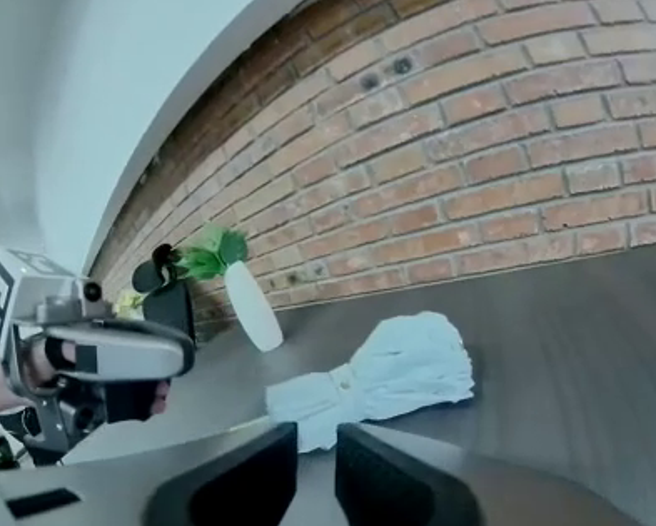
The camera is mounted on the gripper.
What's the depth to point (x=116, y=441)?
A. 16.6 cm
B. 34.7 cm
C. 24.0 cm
B. 34.7 cm
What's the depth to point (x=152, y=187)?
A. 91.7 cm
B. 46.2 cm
A. 91.7 cm
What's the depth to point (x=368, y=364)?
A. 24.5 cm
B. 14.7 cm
A. 24.5 cm
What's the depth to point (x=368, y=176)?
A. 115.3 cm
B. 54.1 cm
B. 54.1 cm
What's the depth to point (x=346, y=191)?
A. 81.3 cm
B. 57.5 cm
B. 57.5 cm
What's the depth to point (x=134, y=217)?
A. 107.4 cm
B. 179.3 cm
A. 107.4 cm
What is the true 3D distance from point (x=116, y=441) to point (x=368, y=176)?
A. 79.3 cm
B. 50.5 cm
A. 79.3 cm
